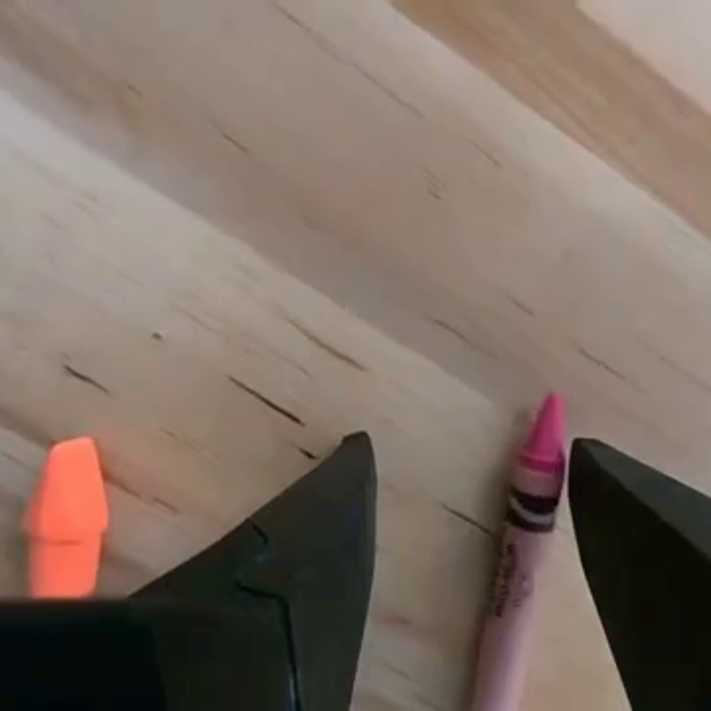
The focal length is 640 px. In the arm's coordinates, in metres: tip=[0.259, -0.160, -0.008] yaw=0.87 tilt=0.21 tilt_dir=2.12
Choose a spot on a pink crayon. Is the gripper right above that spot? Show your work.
Pink crayon: at (514, 544)
Spot straight below the gripper: (481, 456)
Gap right in the picture ≈ 0.005 m
Gap up in the picture ≈ -0.015 m
Picture right, in the arm's axes = (cos(yaw), sin(yaw)) = (cos(0.87), sin(0.87)) = (0.645, 0.764)
Picture up, in the arm's axes = (-sin(yaw), cos(yaw)) = (-0.764, 0.645)
Move = gap right * picture right + gap up * picture up = 0.005 * (0.645, 0.764) + (-0.015) * (-0.764, 0.645) = (0.015, -0.006) m
Goal = tip + move = (0.259, -0.160) + (0.015, -0.006) = (0.274, -0.166) m
Length of the move = sqrt(0.015^2 + (-0.006)^2) = 0.016 m
Lined up (within 0.02 m)? 0.016 < 0.02, so yes
